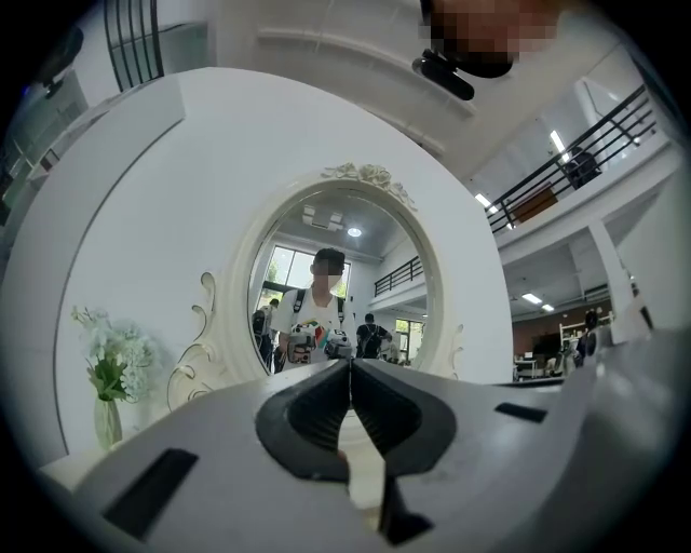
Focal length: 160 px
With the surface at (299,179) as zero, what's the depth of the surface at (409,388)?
about -30.4 cm
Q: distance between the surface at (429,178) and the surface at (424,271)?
about 54.7 cm
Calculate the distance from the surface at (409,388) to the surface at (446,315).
about 38.4 cm
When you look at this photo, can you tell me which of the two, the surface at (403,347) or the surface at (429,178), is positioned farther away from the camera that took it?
the surface at (429,178)
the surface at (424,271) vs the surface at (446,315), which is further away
the surface at (424,271)
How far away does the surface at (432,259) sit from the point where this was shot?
about 43.4 cm
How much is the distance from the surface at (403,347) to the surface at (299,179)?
about 48.8 cm
